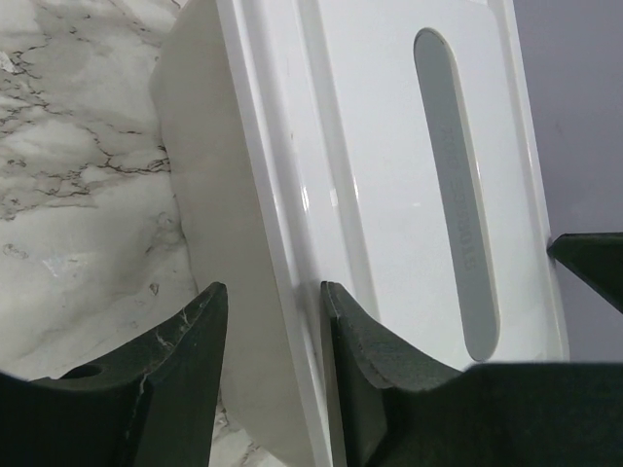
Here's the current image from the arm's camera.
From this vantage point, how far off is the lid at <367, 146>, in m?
0.172 m
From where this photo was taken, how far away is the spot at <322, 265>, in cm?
15.2 cm
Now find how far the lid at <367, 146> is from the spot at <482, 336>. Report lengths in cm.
11.9 cm
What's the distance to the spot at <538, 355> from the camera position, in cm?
25.8 cm
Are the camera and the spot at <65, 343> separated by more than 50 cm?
no
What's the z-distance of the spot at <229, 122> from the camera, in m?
0.182 m
